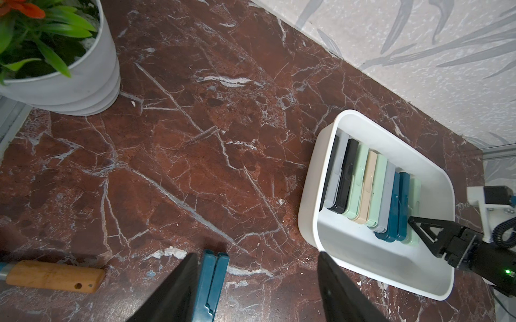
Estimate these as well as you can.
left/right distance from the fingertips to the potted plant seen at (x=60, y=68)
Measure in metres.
0.158 left
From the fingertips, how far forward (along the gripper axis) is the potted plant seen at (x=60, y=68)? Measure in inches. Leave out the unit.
3.9
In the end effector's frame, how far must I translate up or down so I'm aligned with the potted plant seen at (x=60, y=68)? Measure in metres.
0.084 up
